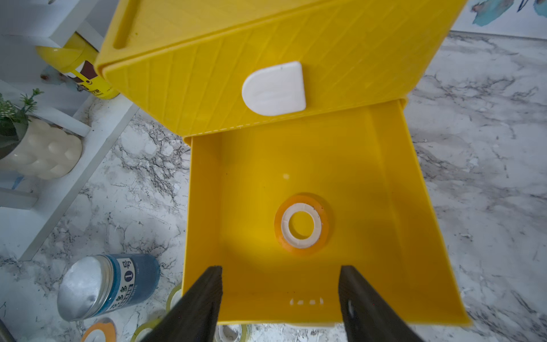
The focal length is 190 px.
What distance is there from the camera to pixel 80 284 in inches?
8.56

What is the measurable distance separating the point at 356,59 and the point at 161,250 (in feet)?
1.126

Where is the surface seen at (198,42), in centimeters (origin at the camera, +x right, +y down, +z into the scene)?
(-3.7, -5.8, 9.4)

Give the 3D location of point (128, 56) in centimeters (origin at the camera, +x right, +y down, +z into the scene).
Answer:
(-7.6, -5.5, 10.0)

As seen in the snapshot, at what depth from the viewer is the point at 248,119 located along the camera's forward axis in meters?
0.147

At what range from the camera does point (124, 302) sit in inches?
9.46

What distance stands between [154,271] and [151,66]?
0.283m

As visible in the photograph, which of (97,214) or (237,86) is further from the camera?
(97,214)

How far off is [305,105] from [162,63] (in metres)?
0.090

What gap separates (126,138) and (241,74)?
16.08 inches

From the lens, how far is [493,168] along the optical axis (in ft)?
0.798

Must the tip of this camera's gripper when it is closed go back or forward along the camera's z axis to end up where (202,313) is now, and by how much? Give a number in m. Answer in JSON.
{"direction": "back", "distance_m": 0.020}

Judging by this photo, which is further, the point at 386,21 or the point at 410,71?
the point at 410,71

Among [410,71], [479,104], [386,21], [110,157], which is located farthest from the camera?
[110,157]

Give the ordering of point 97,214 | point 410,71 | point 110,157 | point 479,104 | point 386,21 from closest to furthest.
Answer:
point 386,21, point 410,71, point 479,104, point 97,214, point 110,157

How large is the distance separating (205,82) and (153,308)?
31.3 centimetres

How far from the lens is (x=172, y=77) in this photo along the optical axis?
4.34 inches

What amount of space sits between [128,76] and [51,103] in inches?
22.89

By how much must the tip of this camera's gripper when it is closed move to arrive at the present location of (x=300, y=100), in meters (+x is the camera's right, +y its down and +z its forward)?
(0.015, -0.091, 0.024)

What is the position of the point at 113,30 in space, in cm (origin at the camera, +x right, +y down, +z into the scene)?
(-9.2, -7.4, 10.9)

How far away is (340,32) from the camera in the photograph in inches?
3.67

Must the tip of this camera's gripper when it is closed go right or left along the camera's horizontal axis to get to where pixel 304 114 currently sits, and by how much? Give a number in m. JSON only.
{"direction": "right", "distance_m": 0.022}

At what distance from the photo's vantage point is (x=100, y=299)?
21.2cm

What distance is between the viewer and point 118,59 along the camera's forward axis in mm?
100

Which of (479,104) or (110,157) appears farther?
(110,157)

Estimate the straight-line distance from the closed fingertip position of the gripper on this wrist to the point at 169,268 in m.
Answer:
0.265

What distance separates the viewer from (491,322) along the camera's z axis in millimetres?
198
